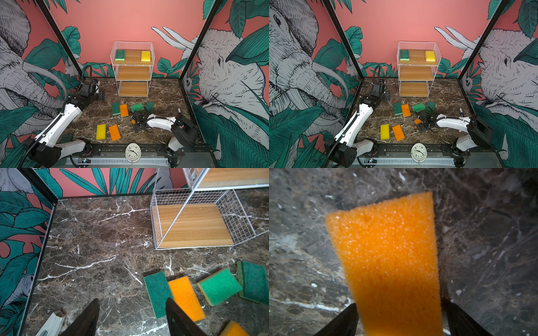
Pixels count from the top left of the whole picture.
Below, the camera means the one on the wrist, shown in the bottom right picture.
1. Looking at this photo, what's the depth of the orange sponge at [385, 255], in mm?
Approx. 79 mm
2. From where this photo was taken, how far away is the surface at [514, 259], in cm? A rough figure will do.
Approx. 8 cm
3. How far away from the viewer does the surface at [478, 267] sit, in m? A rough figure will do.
Approx. 0.09 m
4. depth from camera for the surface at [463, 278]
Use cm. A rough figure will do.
Approx. 9 cm
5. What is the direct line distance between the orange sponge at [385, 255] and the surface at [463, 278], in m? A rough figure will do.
Approx. 0.08 m
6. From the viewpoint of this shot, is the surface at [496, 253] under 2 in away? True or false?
False
